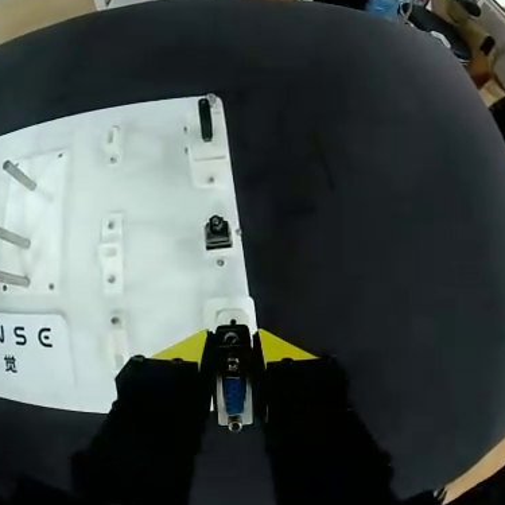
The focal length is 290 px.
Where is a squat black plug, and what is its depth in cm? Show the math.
Position in the image: (218, 232)
Opposite edges: (215, 214), (219, 248)
Apparent size = sqrt((219 - 215)**2 + (248 - 214)**2) = 34 px
Actual size ~ 2.1 cm
Depth = focal length * actual size / apparent size = 290 * 2.1 / 34 = 17.9 cm
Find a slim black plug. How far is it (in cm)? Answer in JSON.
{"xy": [208, 120], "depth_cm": 18.2}
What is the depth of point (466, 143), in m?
0.27
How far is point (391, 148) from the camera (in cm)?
24.7
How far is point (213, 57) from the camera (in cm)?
25.9
